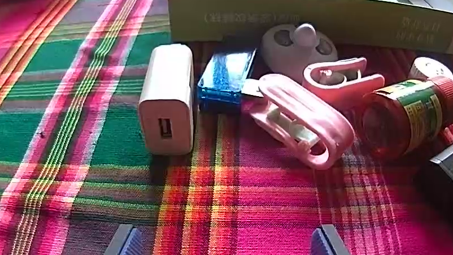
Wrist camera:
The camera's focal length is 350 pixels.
from the camera's view, the white charger is, relative to the open green box @ (317,7), on the left.
camera-frame move from the round white gadget @ (296,43) to the white charger @ (167,107): 6.1 centimetres to the left, 4.0 centimetres down and 4.9 centimetres back
The way the open green box @ (317,7) must go, vertically in the frame, to land at the white charger is down.
the depth move for the white charger to reach the open green box @ (317,7), relative to the camera, is farther
The way the round white gadget must go, vertically in the frame, to land at the red bottle is down.
